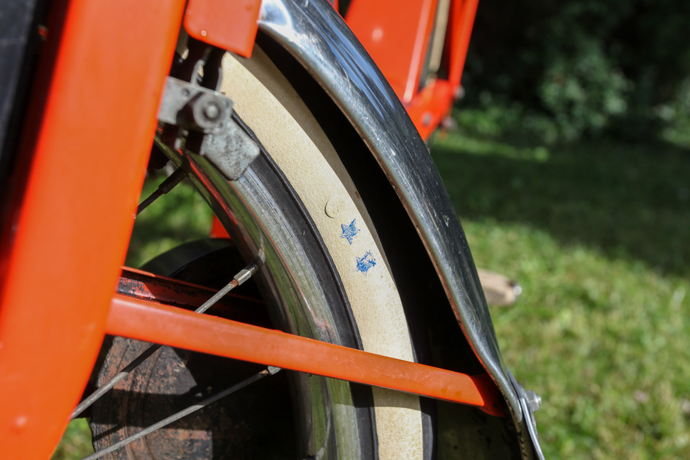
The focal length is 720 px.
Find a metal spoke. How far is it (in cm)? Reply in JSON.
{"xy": [154, 347], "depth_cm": 41.4}
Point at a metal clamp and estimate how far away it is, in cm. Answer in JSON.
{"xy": [209, 123], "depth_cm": 30.0}
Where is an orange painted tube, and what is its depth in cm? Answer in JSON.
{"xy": [293, 352], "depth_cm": 35.8}
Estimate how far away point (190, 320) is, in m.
0.33
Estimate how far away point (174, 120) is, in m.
0.30
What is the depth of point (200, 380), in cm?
45.5
